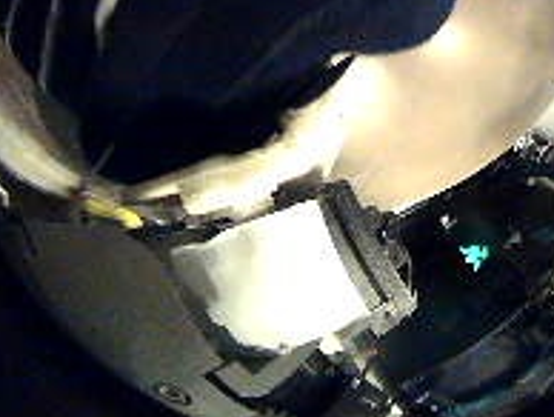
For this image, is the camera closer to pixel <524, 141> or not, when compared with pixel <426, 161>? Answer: No
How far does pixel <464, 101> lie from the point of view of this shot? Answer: 7.1 cm
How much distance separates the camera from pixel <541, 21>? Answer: 3.0 cm
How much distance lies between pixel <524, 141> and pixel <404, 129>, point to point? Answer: 35.7 cm
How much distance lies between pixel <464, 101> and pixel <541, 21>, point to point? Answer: 8.3 cm
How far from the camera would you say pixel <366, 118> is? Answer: 7.2 cm
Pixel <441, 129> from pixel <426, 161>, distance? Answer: 1.9 cm
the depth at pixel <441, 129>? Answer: 8.3 cm
